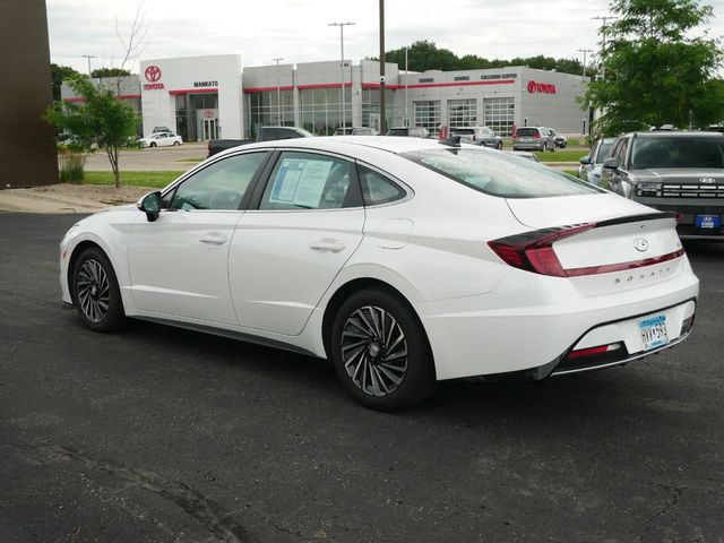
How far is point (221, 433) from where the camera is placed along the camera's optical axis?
4590 millimetres

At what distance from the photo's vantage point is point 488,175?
505 centimetres

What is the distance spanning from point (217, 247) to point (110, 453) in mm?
1817

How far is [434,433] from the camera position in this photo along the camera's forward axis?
4.57 meters

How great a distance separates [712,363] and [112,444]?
13.8ft

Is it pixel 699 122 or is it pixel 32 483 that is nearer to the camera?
pixel 32 483

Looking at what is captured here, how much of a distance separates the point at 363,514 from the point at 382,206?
6.51 feet

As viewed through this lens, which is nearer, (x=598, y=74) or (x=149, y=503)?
(x=149, y=503)

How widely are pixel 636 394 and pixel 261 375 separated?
2514mm

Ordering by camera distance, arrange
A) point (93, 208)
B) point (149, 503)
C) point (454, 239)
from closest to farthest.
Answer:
point (149, 503) < point (454, 239) < point (93, 208)

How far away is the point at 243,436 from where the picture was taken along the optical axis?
14.9ft

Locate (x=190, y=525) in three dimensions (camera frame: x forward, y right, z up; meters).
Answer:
(3.51, -0.73, -1.08)

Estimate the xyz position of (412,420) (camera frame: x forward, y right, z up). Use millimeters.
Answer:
(4777, 293, -865)

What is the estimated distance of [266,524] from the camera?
351 centimetres

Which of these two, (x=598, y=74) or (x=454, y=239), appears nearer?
(x=454, y=239)

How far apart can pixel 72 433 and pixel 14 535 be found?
1.21 meters

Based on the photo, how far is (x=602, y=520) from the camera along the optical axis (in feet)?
11.6

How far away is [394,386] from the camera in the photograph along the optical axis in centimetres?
482

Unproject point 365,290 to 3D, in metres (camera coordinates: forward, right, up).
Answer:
(4.86, 0.02, -0.11)

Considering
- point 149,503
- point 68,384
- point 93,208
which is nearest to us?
point 149,503

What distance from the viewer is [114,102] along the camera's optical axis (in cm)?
2278

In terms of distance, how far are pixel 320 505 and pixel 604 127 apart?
64.5 feet

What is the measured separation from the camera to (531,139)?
179 feet
